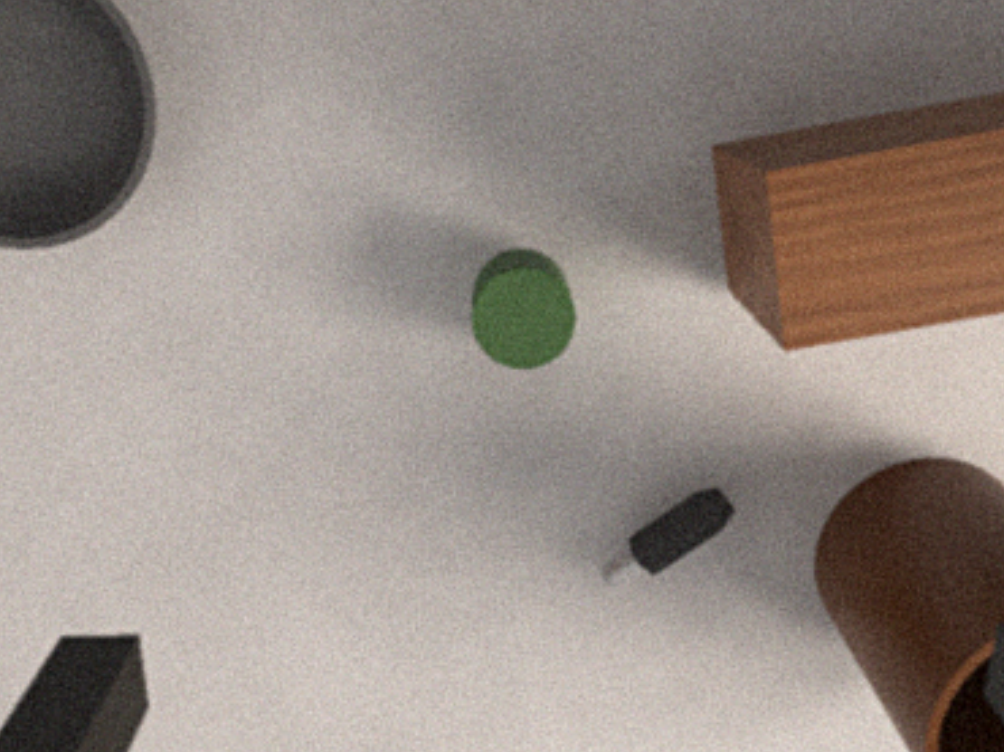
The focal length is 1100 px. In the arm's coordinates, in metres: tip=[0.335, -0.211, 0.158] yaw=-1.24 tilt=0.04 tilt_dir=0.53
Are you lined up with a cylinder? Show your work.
Cylinder: at (522, 310)
Spot straight below the gripper: (523, 291)
Offset right in the image ≈ 0.000 m
Offset up in the image ≈ -0.005 m
Image right, in the arm's axes = (cos(yaw), sin(yaw)) = (cos(-1.24), sin(-1.24)) = (0.325, -0.946)
Image up, in the arm's axes = (-sin(yaw), cos(yaw)) = (0.946, 0.325)
Move = offset right * image right + offset up * image up = 0.000 * (0.325, -0.946) + (-0.005) * (0.946, 0.325) = (-0.005, -0.002) m
New position = tip + move = (0.335, -0.211) + (-0.005, -0.002) = (0.330, -0.213) m
Distance to move = sqrt((-0.005)^2 + (-0.002)^2) = 0.005 m
Lined up (within 0.02 m)? 0.005 < 0.02, so yes
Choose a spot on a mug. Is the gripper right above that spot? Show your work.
Mug: at (934, 617)
Spot straight below the gripper: (523, 291)
Offset right in the image ≈ 0.107 m
Offset up in the image ≈ -0.075 m
Image right, in the arm's axes = (cos(yaw), sin(yaw)) = (cos(-1.24), sin(-1.24)) = (0.325, -0.946)
Image up, in the arm's axes = (-sin(yaw), cos(yaw)) = (0.946, 0.325)
Move = offset right * image right + offset up * image up = 0.107 * (0.325, -0.946) + (-0.075) * (0.946, 0.325) = (-0.036, -0.126) m
New position = tip + move = (0.335, -0.211) + (-0.036, -0.126) = (0.299, -0.337) m
Distance to move = sqrt((-0.036)^2 + (-0.126)^2) = 0.131 m
Lined up (within 0.02 m)? 0.131 >= 0.02, so no
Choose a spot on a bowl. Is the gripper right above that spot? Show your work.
Bowl: at (4, 93)
Spot straight below the gripper: (523, 291)
Offset right in the image ≈ -0.147 m
Offset up in the image ≈ 0.052 m
Image right, in the arm's axes = (cos(yaw), sin(yaw)) = (cos(-1.24), sin(-1.24)) = (0.325, -0.946)
Image up, in the arm's axes = (-sin(yaw), cos(yaw)) = (0.946, 0.325)
Move = offset right * image right + offset up * image up = -0.147 * (0.325, -0.946) + 0.052 * (0.946, 0.325) = (0.001, 0.156) m
New position = tip + move = (0.335, -0.211) + (0.001, 0.156) = (0.336, -0.055) m
Distance to move = sqrt(0.001^2 + 0.156^2) = 0.156 m
Lined up (within 0.02 m)? 0.156 >= 0.02, so no
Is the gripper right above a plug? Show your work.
Plug: at (671, 536)
Spot straight below the gripper: (523, 291)
Offset right in the image ≈ 0.049 m
Offset up in the image ≈ -0.082 m
Image right, in the arm's axes = (cos(yaw), sin(yaw)) = (cos(-1.24), sin(-1.24)) = (0.325, -0.946)
Image up, in the arm's axes = (-sin(yaw), cos(yaw)) = (0.946, 0.325)
Move = offset right * image right + offset up * image up = 0.049 * (0.325, -0.946) + (-0.082) * (0.946, 0.325) = (-0.062, -0.073) m
New position = tip + move = (0.335, -0.211) + (-0.062, -0.073) = (0.273, -0.284) m
Distance to move = sqrt((-0.062)^2 + (-0.073)^2) = 0.096 m
Lined up (within 0.02 m)? 0.096 >= 0.02, so no
